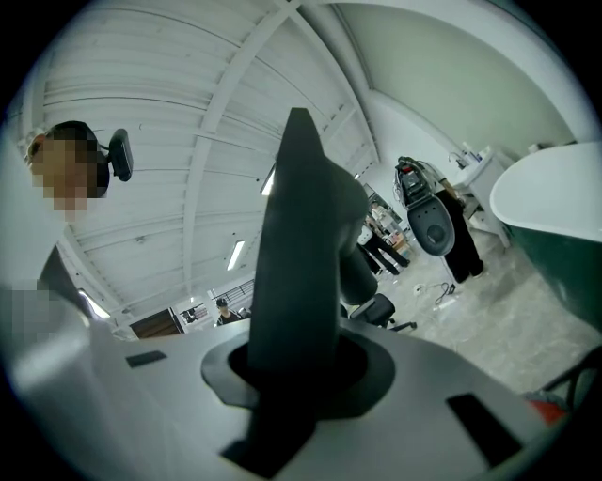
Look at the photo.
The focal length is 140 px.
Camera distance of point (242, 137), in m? 1.483 metres
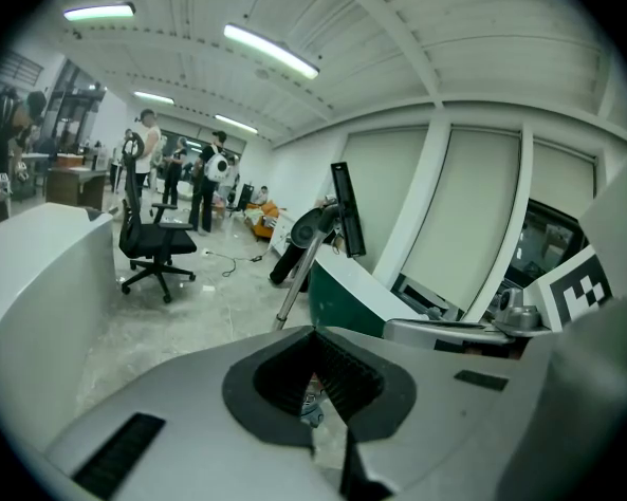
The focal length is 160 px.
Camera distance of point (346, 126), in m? 2.424 metres
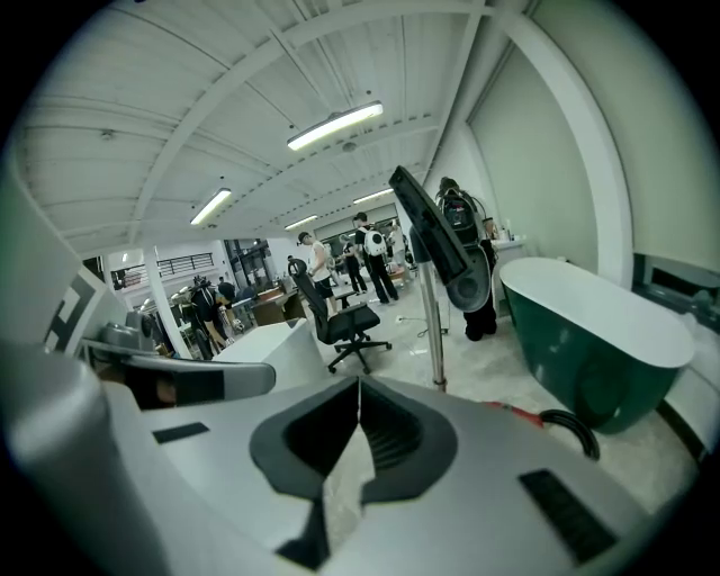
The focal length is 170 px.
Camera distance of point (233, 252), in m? 4.169 metres
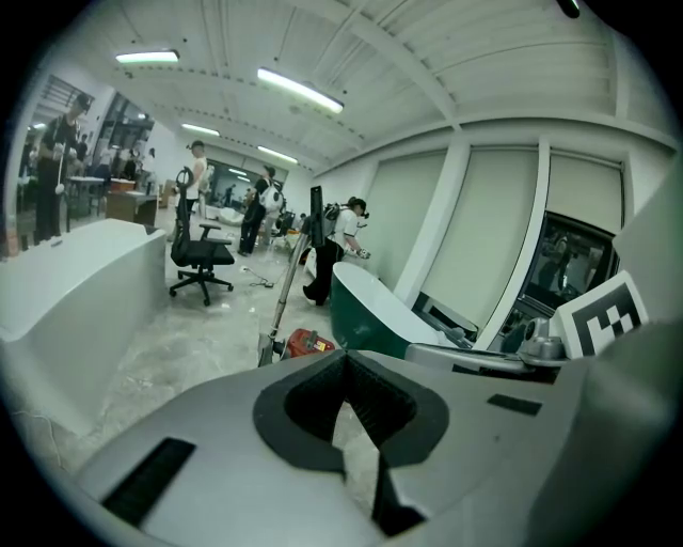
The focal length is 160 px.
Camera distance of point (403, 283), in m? 1.731 metres
